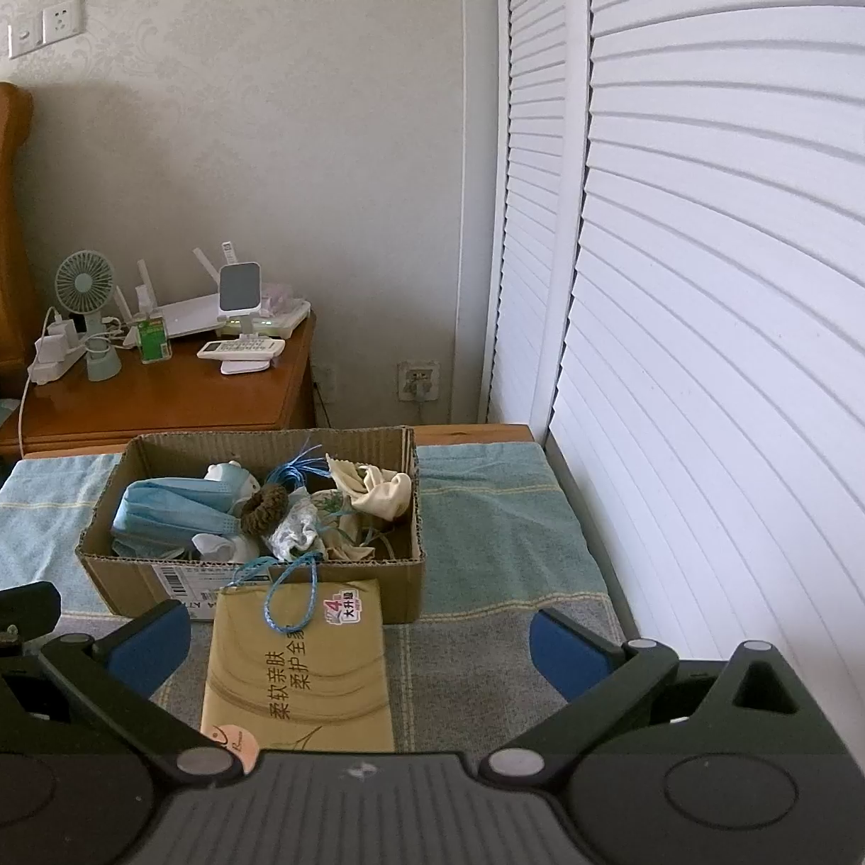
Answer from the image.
<question>Sliding the brown scrunchie straight sideways out of the frame, which way is the shorter trip, right or left?
1: right
2: left</question>
<answer>2</answer>
<question>If air were blown at the brown scrunchie from the outside inward toward the photo's middle, which way would the brown scrunchie be pushed, left or right?
1: left
2: right</question>
<answer>2</answer>
